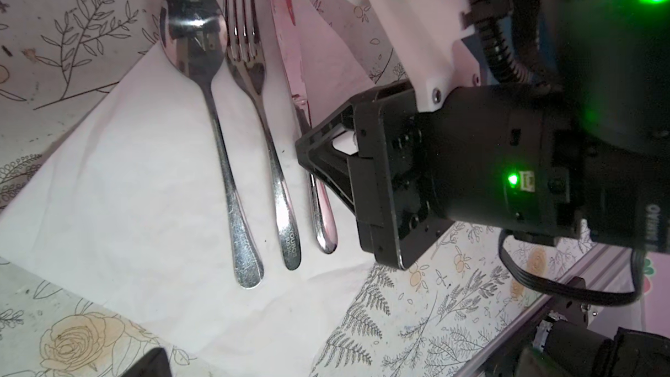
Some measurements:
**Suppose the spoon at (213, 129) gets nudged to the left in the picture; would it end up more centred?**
no

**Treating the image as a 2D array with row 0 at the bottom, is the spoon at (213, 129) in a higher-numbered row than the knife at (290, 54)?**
no

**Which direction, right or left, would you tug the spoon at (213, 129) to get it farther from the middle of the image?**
left

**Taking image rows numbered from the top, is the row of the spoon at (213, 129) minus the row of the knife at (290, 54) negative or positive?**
positive

